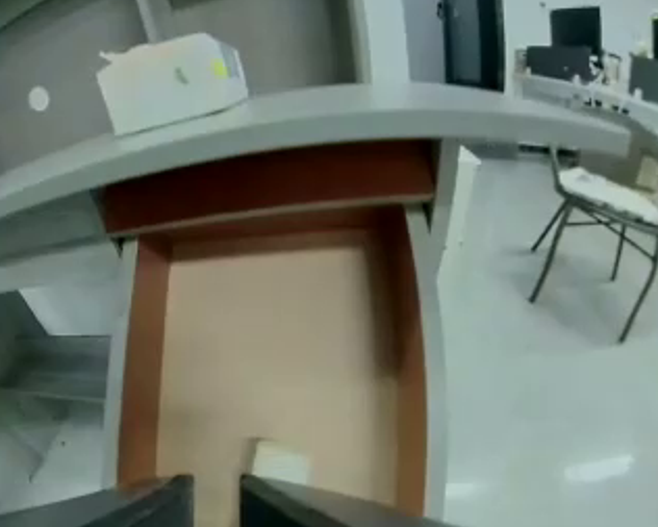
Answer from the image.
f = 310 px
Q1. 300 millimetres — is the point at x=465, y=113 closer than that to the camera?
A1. Yes.

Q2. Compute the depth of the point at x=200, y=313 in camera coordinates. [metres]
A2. 0.211 metres or so.

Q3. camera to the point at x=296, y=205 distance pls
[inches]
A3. Looks like 7.0 inches.

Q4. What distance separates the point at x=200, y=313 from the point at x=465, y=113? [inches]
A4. 7.6 inches

